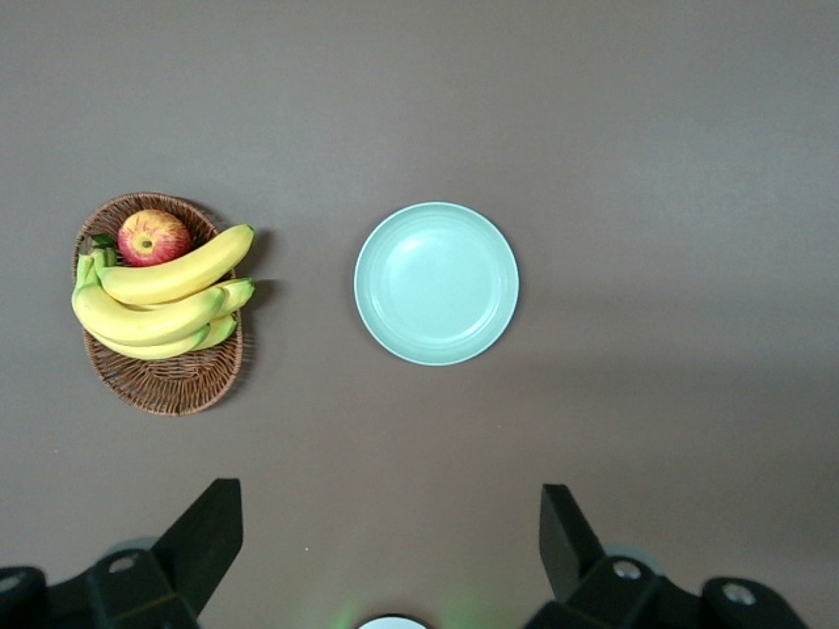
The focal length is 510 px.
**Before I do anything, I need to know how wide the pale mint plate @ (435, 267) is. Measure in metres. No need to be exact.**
0.20 metres

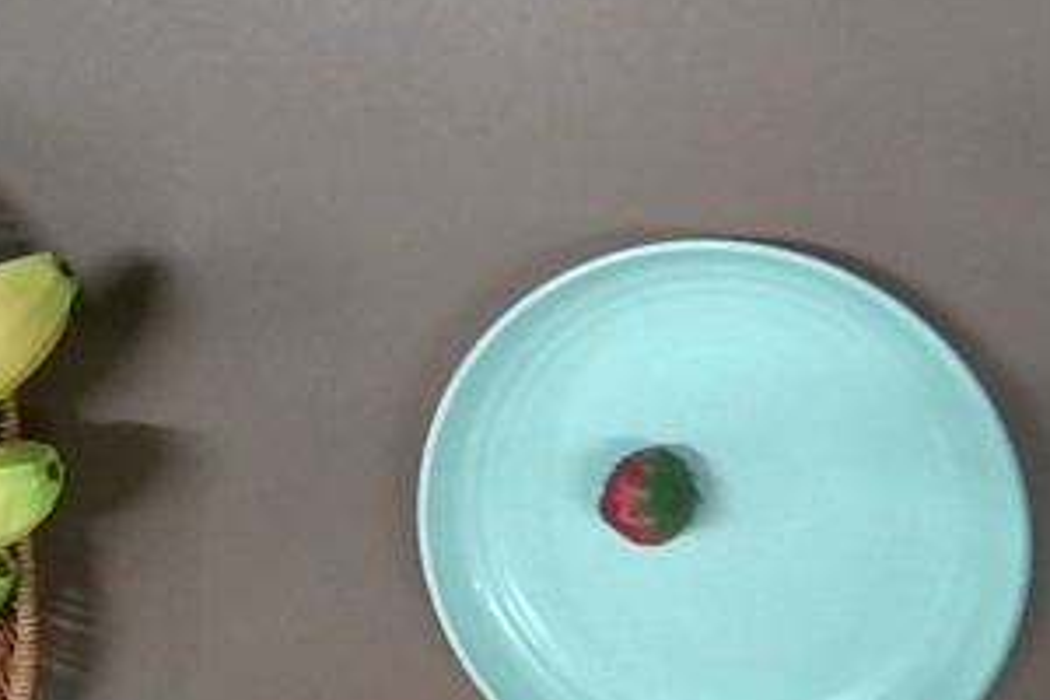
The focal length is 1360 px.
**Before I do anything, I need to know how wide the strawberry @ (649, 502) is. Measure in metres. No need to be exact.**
0.03 metres

